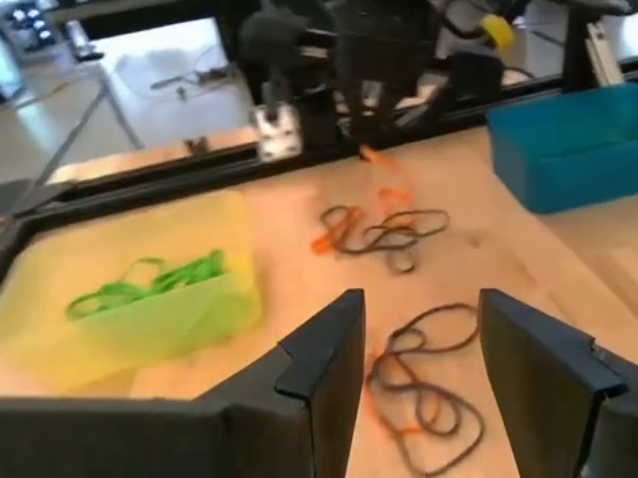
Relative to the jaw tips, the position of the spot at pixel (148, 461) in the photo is lower.
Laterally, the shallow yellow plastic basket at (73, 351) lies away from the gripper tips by 233 millimeters left.
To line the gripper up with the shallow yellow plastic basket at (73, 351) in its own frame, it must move 126 millimeters down.
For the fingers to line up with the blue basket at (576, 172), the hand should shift 164 millimeters right.
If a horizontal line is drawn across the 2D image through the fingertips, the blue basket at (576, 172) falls above it.
